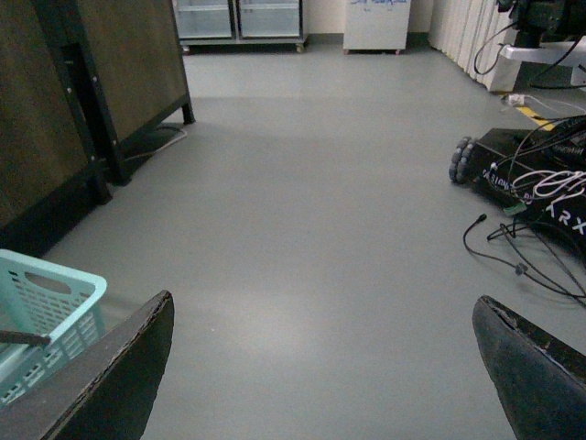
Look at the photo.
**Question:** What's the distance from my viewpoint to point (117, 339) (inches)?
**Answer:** 3.0

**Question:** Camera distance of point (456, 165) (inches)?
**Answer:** 45.8

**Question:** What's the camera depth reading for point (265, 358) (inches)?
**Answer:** 26.9

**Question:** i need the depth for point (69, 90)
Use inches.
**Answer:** 39.5

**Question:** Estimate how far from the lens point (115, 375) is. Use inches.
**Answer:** 2.8

